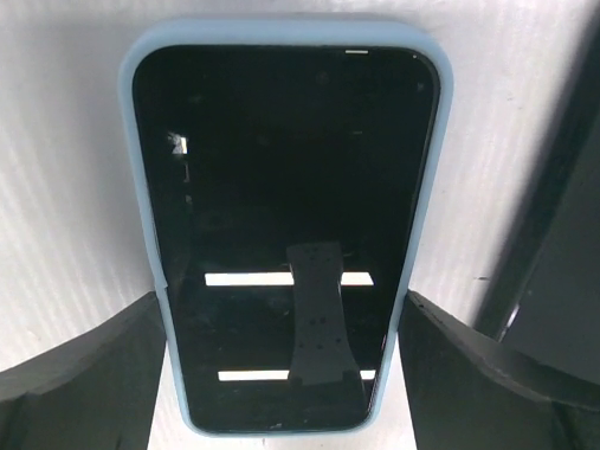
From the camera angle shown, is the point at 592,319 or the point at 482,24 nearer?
the point at 482,24

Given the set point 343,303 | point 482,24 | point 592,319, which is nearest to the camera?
point 482,24

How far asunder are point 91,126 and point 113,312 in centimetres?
6.6

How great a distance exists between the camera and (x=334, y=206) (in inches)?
4.68

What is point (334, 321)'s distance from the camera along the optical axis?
14.1cm

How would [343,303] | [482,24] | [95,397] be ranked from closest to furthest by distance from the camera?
[95,397]
[482,24]
[343,303]

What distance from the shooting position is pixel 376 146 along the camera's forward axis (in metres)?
0.111

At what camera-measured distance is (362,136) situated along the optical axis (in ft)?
0.359

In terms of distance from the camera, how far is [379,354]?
150 mm

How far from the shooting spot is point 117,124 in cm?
11.6

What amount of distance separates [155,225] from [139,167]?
1.6 cm

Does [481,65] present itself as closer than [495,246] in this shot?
Yes

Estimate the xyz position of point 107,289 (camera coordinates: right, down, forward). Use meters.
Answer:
(-0.062, 0.021, 0.146)

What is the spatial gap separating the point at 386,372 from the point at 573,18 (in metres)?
0.115

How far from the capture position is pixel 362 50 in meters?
0.099

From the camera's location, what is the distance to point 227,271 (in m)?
0.128

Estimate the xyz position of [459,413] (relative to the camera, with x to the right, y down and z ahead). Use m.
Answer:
(0.032, 0.038, 0.092)

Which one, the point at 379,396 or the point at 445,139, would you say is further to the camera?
the point at 379,396

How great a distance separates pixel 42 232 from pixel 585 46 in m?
0.153

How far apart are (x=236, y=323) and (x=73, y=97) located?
2.96 inches

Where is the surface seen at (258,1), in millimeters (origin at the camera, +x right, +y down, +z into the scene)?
(-9, -50, 104)

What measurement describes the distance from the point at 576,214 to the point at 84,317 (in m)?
0.158

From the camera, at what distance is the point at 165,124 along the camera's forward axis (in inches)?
4.08
